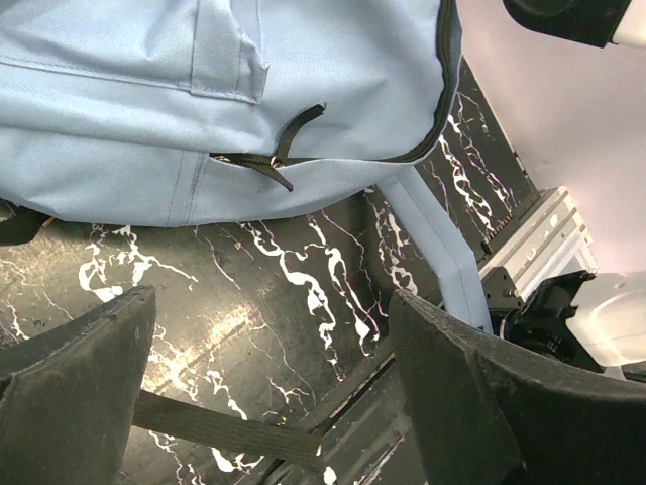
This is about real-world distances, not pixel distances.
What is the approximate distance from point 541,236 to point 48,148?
60.5 cm

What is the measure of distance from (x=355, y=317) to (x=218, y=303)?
0.474ft

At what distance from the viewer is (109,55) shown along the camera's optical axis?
0.727 feet

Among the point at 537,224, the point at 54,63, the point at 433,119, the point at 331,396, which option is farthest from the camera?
the point at 537,224

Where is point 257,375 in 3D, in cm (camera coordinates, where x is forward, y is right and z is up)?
(37.3, -5.7, -11.5)

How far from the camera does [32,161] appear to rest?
232 millimetres

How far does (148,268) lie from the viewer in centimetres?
33.6

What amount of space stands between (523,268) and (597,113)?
0.212m

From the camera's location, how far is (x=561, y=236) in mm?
654

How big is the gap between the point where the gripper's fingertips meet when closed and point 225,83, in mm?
151

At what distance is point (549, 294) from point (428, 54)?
24.0 cm

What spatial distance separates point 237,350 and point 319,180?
0.161 m

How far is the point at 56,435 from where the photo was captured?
0.259 feet

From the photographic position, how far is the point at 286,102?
0.895 ft

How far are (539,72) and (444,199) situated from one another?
228mm

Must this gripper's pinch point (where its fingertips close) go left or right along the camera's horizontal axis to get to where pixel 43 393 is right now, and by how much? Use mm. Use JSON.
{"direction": "left", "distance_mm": 33}

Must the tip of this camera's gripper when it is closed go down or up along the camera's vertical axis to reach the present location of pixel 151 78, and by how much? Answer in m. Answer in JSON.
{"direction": "up", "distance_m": 0.110}

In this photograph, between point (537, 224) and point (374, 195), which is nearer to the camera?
point (374, 195)

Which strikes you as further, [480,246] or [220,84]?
[480,246]

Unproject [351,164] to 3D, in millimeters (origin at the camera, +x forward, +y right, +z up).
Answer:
(326, 20, 57)

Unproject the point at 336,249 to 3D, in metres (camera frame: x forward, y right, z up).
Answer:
(0.438, 0.013, -0.007)

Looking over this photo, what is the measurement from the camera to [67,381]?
0.083 metres

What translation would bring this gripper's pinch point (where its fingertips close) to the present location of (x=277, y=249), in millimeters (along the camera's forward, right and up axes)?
(254, -25, 13)

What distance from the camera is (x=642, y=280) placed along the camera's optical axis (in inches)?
13.79

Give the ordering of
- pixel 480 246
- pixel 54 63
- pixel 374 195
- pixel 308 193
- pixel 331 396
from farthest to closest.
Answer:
pixel 480 246 > pixel 374 195 > pixel 331 396 > pixel 308 193 > pixel 54 63

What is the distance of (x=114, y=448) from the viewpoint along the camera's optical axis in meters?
0.110
